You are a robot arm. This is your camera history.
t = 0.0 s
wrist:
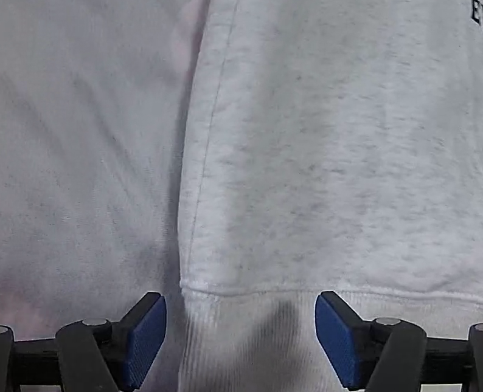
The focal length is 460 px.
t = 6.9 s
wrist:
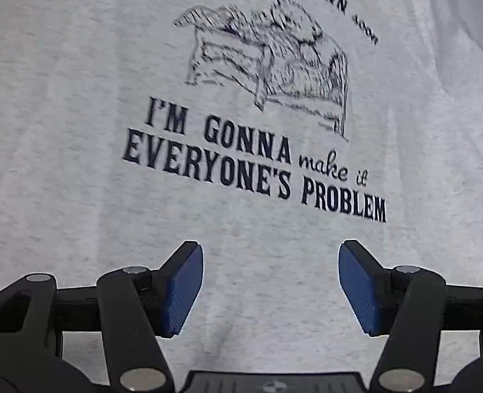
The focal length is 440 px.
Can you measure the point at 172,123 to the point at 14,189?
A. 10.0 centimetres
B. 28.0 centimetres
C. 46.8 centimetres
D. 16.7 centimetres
A.
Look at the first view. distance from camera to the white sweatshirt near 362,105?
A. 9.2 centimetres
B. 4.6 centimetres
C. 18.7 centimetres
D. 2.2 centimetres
C.
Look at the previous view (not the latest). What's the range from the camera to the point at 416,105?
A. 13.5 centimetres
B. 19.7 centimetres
B.
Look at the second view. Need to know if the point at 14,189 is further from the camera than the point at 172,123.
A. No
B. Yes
A.
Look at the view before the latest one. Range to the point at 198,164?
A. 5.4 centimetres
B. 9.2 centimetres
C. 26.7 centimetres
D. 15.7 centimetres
D.
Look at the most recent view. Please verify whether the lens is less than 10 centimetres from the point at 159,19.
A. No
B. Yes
A.
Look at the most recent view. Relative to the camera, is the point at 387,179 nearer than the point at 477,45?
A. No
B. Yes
B.
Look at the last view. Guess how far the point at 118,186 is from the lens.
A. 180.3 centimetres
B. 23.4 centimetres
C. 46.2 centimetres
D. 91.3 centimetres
B.
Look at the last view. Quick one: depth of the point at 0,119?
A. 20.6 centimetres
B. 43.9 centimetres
A.
